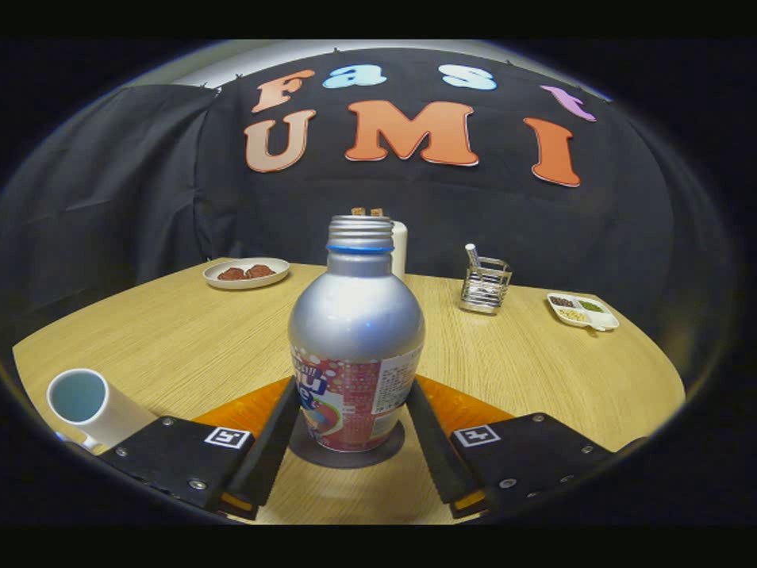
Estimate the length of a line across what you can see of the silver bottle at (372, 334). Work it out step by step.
Physical size ≈ 6.2 cm
Opposite edges: (289, 334), (424, 334)
Apparent size = 424 - 289 = 135 px
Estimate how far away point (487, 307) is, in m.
0.404
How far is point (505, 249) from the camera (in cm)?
58.9
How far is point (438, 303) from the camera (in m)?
0.462
